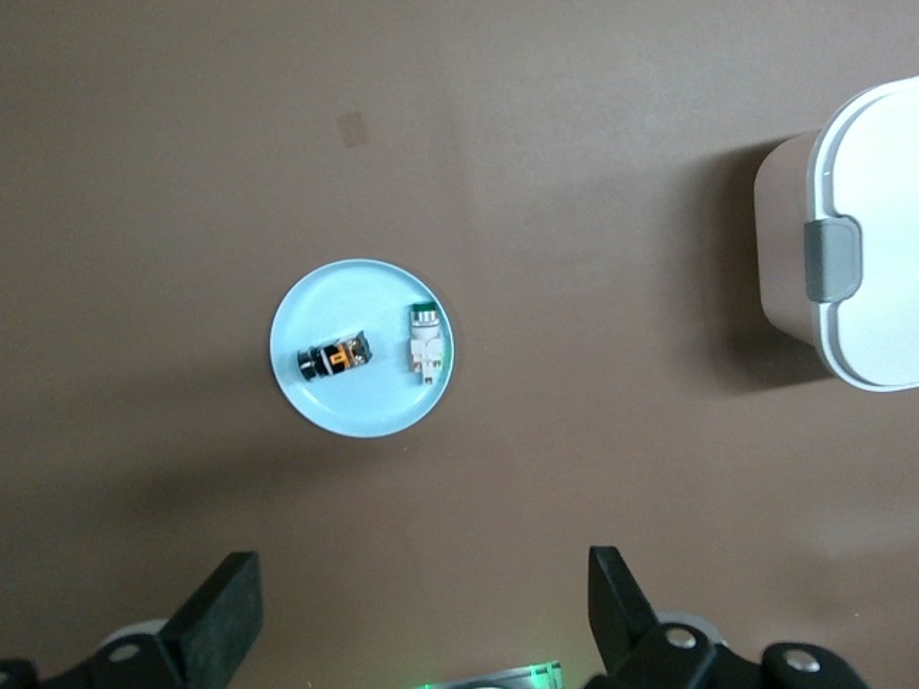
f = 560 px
Is the blue plate seen at (378,398)'s width bigger than 40 centimeters? Reply YES or NO.
NO
